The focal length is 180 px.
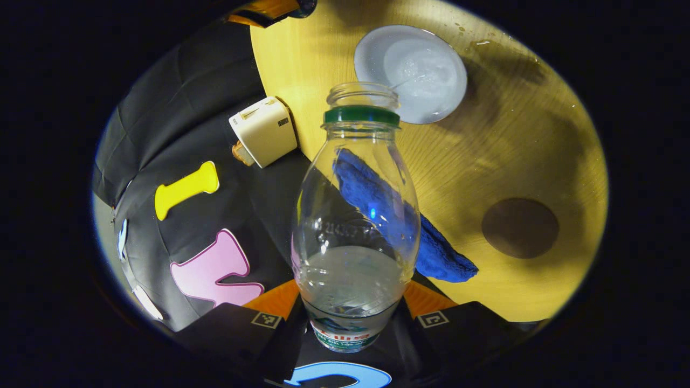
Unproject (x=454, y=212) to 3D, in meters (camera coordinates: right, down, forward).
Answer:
(0.160, 0.028, 0.213)

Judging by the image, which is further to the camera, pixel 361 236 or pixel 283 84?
pixel 283 84

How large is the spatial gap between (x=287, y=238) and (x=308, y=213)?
32.5 cm

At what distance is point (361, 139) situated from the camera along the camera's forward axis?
0.230ft

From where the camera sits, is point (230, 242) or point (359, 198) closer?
point (359, 198)

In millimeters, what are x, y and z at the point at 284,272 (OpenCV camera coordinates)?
(-131, 189, 318)

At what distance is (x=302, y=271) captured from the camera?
0.07m

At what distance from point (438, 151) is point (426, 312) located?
0.18m

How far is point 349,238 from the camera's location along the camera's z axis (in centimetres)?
6.8

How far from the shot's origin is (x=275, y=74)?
0.32 meters

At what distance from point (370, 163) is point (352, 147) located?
0.035 feet

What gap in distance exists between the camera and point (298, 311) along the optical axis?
74mm

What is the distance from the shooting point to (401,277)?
0.240ft

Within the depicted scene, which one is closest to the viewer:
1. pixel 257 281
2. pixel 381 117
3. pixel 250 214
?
pixel 381 117

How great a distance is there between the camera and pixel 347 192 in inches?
2.68

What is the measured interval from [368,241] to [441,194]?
19.6 centimetres

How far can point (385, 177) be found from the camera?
6.9cm
